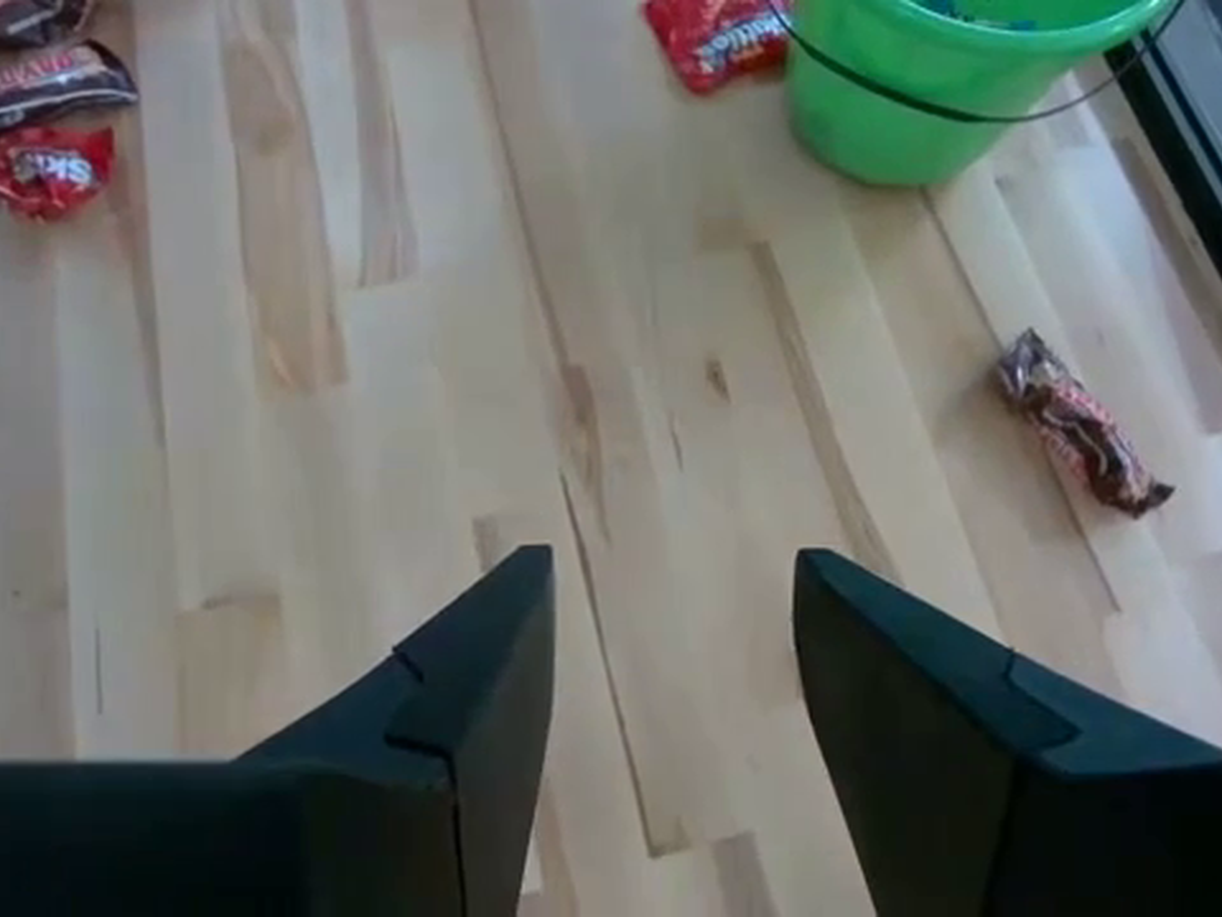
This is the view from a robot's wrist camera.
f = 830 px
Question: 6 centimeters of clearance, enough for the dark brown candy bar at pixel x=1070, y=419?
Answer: Yes.

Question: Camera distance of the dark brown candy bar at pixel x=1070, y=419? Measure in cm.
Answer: The dark brown candy bar at pixel x=1070, y=419 sits about 37.7 centimeters away.

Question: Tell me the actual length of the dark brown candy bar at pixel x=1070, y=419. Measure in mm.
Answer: Estimated 94 millimeters.

